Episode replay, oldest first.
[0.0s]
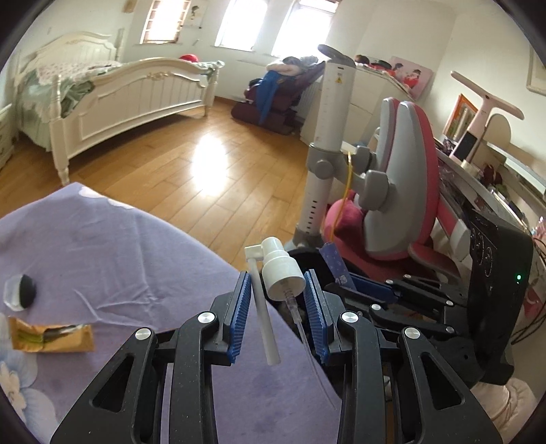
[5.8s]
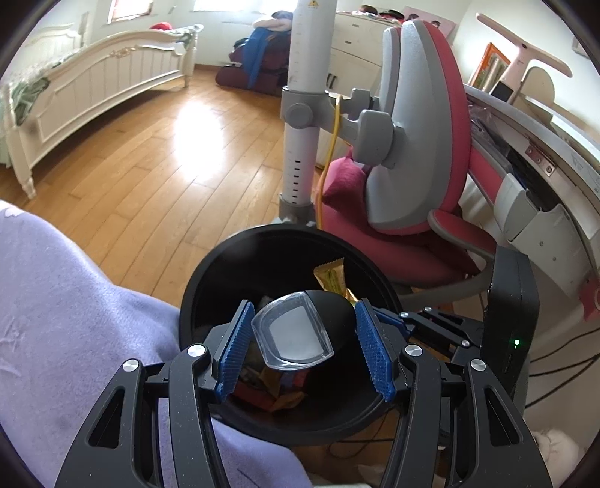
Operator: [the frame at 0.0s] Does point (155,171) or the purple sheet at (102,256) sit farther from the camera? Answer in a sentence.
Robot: Point (155,171) sits farther back.
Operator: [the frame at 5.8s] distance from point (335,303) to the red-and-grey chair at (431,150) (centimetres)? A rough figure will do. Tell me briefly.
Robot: Somewhere around 26 centimetres.
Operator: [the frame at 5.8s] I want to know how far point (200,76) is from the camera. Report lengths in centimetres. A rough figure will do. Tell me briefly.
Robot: Approximately 204 centimetres.
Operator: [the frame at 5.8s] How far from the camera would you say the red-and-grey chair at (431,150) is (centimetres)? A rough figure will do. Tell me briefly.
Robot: Around 26 centimetres.
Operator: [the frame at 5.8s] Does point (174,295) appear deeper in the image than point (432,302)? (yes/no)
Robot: Yes.
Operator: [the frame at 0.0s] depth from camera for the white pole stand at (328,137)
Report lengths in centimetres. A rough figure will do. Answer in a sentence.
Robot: I'd estimate 49 centimetres.
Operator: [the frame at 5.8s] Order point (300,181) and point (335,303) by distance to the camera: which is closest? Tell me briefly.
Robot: Looks like point (335,303).
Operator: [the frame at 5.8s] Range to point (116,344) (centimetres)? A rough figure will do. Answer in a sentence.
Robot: It's roughly 8 centimetres from the lens.
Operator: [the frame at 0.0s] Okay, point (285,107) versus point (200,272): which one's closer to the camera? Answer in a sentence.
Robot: That's point (200,272).
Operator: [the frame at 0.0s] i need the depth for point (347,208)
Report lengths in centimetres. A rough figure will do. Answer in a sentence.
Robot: It's about 61 centimetres away.
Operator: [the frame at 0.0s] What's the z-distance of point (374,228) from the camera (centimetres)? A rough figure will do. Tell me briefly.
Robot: Roughly 51 centimetres.
